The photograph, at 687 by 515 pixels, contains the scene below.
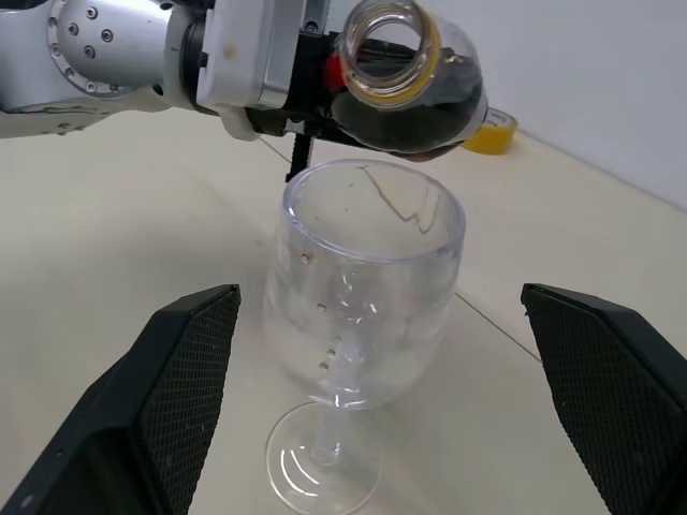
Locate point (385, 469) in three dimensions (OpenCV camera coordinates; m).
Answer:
(0.027, 0.125, 0.248)

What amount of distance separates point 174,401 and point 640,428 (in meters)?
0.07

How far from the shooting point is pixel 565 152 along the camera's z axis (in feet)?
2.17

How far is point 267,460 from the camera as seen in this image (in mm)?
242

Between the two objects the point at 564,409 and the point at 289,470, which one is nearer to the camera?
the point at 564,409

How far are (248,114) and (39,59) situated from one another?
106 mm

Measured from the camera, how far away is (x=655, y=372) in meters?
0.06

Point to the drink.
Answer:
(413,120)

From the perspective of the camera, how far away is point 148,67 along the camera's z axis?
20.5 centimetres

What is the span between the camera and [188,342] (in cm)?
7.3

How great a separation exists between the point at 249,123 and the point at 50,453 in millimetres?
198

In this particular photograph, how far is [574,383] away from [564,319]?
0.01 m

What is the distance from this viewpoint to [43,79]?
0.21 metres

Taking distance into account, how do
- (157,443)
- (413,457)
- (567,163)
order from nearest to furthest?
(157,443) < (413,457) < (567,163)

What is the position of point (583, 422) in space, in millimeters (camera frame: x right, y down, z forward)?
(46, 31, 79)

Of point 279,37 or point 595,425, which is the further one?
point 279,37

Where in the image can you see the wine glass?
[364, 315]

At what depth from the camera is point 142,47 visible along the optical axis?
201mm

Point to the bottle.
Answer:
(410, 88)

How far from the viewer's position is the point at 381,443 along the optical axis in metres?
0.26
